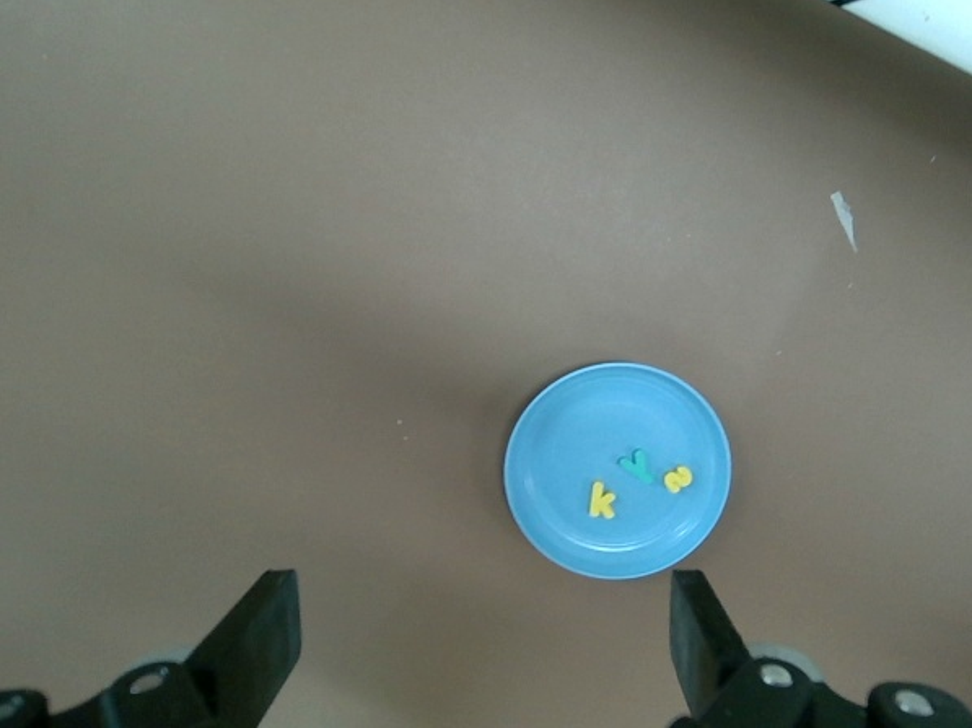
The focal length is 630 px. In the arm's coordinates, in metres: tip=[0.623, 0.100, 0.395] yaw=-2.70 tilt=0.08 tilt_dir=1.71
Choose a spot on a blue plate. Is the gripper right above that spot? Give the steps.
Blue plate: at (616, 427)
Where the gripper would land: (525, 340)
Error right in the picture ≈ 0.080 m
Error up in the picture ≈ -0.079 m
Picture right, in the arm's axes = (cos(yaw), sin(yaw)) = (cos(-2.70), sin(-2.70)) = (-0.904, -0.427)
Picture up, in the arm's axes = (-sin(yaw), cos(yaw)) = (0.427, -0.904)
Move = error right · picture right + error up · picture up = 0.080 · (-0.904, -0.427) + (-0.079) · (0.427, -0.904) = (-0.106, 0.037) m
Target = tip + move = (0.623, 0.100) + (-0.106, 0.037) = (0.517, 0.137) m
Length of the move = √((-0.106)² + 0.037²) = 0.112 m
Lined up (within 0.02 m)? 0.112 ≥ 0.02, so no
